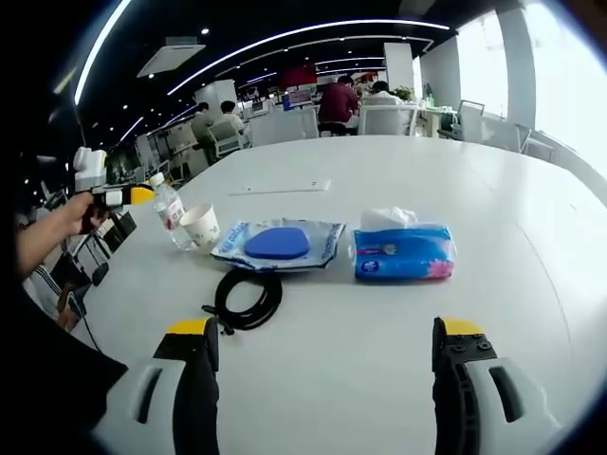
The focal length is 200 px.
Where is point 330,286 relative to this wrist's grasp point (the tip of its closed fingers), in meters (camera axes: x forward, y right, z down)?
(0.146, 0.006, 0.023)

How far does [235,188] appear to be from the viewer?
2.049ft

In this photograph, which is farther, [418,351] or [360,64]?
[360,64]

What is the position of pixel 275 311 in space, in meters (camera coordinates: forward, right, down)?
(0.252, -0.058, 0.109)

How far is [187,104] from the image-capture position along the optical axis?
371.2 cm

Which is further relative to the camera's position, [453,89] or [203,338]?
[453,89]

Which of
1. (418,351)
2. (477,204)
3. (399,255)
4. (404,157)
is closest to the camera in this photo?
(418,351)

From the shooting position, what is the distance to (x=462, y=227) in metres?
0.325

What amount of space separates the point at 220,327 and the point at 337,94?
242.7cm

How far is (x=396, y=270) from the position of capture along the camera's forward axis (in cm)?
24.6

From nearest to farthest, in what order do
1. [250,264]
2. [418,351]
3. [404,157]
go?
[418,351], [250,264], [404,157]

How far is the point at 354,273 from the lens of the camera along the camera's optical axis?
11.26 inches

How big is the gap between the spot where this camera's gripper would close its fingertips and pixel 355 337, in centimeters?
11.2

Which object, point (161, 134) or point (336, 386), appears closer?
point (336, 386)

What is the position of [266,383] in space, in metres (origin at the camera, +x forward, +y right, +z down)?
(0.173, -0.058, 0.172)

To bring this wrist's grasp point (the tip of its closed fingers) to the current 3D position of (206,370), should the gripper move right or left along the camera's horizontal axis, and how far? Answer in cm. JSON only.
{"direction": "left", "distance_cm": 5.6}

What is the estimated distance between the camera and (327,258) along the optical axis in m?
0.272

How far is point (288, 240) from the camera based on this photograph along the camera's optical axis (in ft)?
1.107

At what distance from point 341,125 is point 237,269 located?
2234mm

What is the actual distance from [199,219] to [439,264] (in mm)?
392

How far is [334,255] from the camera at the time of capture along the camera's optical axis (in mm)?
271

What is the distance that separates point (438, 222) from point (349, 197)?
0.686 ft

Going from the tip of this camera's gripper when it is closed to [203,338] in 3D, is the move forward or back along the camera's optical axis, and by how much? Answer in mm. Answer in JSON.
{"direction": "back", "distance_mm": 54}

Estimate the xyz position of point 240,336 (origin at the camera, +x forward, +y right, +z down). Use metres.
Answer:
(0.224, -0.103, 0.140)

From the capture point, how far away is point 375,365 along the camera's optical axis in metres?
0.178

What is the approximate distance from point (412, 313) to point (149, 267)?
0.553 m

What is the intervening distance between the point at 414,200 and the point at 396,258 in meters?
0.230
